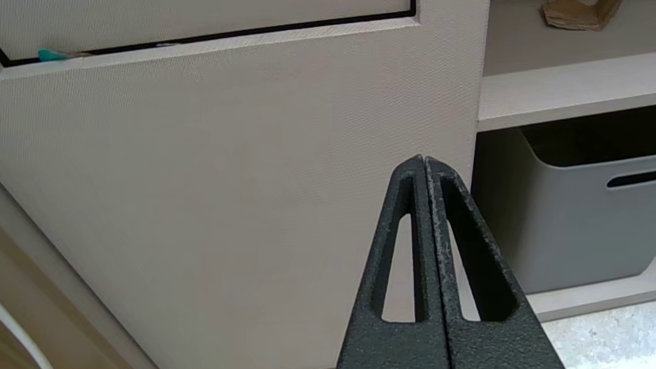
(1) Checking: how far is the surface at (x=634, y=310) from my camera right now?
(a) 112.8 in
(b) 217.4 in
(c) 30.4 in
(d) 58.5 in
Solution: (c)
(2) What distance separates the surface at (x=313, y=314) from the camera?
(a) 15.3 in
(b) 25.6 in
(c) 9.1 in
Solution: (b)
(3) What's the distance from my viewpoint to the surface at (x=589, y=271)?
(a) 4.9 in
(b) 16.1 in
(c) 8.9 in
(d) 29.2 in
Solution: (d)
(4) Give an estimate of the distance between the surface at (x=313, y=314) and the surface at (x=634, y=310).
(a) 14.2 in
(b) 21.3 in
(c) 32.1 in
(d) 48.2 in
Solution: (b)
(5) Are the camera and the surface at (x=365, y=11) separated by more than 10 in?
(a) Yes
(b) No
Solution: (a)
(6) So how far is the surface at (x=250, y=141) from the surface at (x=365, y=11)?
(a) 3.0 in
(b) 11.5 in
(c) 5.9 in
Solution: (c)
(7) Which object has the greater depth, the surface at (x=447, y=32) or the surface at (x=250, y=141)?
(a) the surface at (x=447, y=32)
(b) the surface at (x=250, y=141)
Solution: (b)
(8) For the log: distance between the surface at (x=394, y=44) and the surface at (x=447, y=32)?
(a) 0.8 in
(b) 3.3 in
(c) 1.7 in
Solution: (c)
